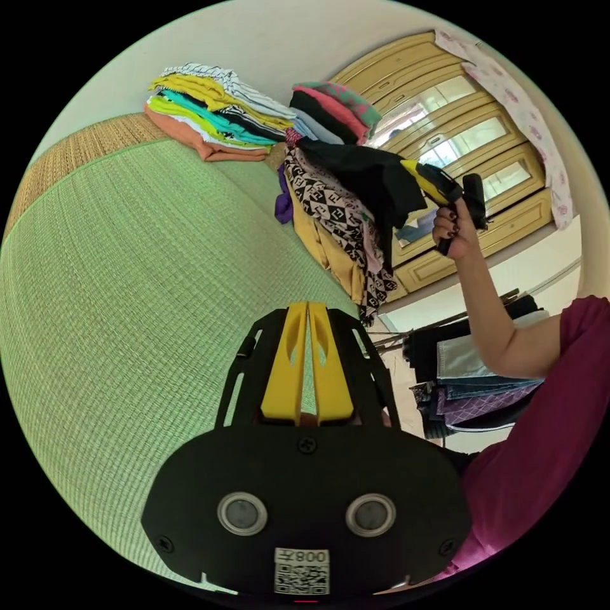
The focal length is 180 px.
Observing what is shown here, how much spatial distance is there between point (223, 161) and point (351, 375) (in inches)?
27.19

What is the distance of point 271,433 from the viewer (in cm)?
5.0

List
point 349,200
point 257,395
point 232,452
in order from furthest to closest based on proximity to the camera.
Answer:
point 349,200 > point 257,395 > point 232,452

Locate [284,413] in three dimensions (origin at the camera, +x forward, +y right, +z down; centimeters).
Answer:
(6.1, -0.9, 3.9)

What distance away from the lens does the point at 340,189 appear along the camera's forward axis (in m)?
0.461

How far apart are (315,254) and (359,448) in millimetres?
513

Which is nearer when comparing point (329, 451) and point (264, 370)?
point (329, 451)

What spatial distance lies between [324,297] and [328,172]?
41.2 cm

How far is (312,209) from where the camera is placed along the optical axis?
0.487m

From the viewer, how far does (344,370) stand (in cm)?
7.6

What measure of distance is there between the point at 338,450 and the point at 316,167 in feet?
2.238

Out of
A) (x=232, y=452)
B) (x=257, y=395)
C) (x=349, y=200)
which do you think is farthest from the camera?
(x=349, y=200)

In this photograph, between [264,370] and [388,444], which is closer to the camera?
[388,444]

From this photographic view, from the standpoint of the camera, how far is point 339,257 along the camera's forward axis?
537mm

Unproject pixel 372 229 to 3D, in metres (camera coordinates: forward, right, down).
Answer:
(0.518, 0.208, -0.263)

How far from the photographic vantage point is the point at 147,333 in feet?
0.645

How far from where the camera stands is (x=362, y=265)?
0.565 metres

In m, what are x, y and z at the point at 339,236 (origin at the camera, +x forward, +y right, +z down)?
(0.539, 0.103, -0.240)

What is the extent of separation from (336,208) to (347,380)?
0.527 metres

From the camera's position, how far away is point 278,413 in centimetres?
6.1

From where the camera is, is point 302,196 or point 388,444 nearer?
point 388,444

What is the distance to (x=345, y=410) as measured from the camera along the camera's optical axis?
2.43 inches

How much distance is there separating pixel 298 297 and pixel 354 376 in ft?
1.162
